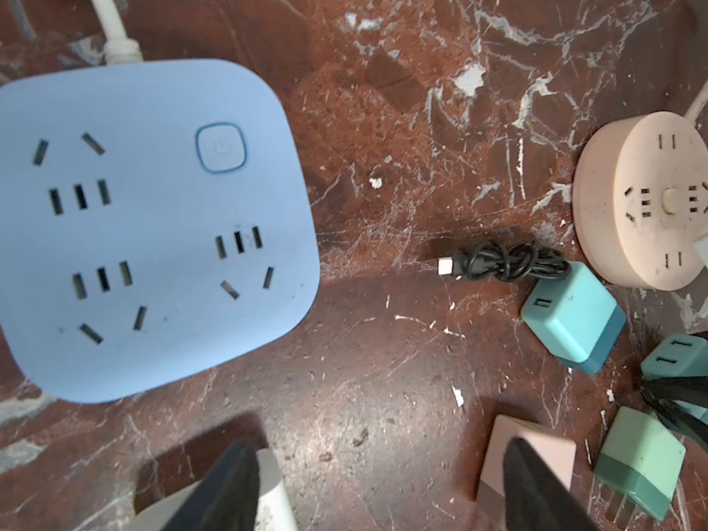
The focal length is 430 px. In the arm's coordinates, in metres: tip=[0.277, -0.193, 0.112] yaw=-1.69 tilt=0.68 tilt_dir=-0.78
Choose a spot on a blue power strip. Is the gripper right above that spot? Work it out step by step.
Blue power strip: at (136, 230)
Going straight down, the gripper lands at: (276, 356)
Gap right in the picture ~ -0.051 m
Gap up in the picture ~ 0.050 m
Picture right, in the arm's axes = (cos(yaw), sin(yaw)) = (cos(-1.69), sin(-1.69)) = (-0.119, -0.993)
Picture up, in the arm's axes = (-sin(yaw), cos(yaw)) = (0.993, -0.119)
Move = gap right * picture right + gap up * picture up = -0.051 * (-0.119, -0.993) + 0.050 * (0.993, -0.119) = (0.056, 0.045) m
Goal = tip + move = (0.277, -0.193) + (0.056, 0.045) = (0.333, -0.148) m
Distance to move = sqrt(0.056**2 + 0.045**2) = 0.072 m
Lined up (within 0.02 m)? 0.072 >= 0.02, so no
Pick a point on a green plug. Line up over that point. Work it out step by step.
Green plug: at (637, 464)
Going straight down, the gripper lands at: (276, 356)
Gap right in the picture ~ 0.201 m
Gap up in the picture ~ -0.075 m
Picture right, in the arm's axes = (cos(yaw), sin(yaw)) = (cos(-1.69), sin(-1.69)) = (-0.119, -0.993)
Picture up, in the arm's axes = (-sin(yaw), cos(yaw)) = (0.993, -0.119)
Move = gap right * picture right + gap up * picture up = 0.201 * (-0.119, -0.993) + (-0.075) * (0.993, -0.119) = (-0.098, -0.191) m
Goal = tip + move = (0.277, -0.193) + (-0.098, -0.191) = (0.179, -0.384) m
Distance to move = sqrt((-0.098)**2 + (-0.191)**2) = 0.215 m
Lined up already (within 0.02 m)? 0.215 >= 0.02, so no
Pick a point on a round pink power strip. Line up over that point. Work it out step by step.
Round pink power strip: at (647, 199)
Going straight down, the gripper lands at: (276, 356)
Gap right in the picture ~ 0.205 m
Gap up in the picture ~ 0.069 m
Picture right, in the arm's axes = (cos(yaw), sin(yaw)) = (cos(-1.69), sin(-1.69)) = (-0.119, -0.993)
Picture up, in the arm's axes = (-sin(yaw), cos(yaw)) = (0.993, -0.119)
Move = gap right * picture right + gap up * picture up = 0.205 * (-0.119, -0.993) + 0.069 * (0.993, -0.119) = (0.044, -0.212) m
Goal = tip + move = (0.277, -0.193) + (0.044, -0.212) = (0.321, -0.405) m
Distance to move = sqrt(0.044**2 + (-0.212)**2) = 0.217 m
Lined up already (within 0.02 m)? 0.217 >= 0.02, so no
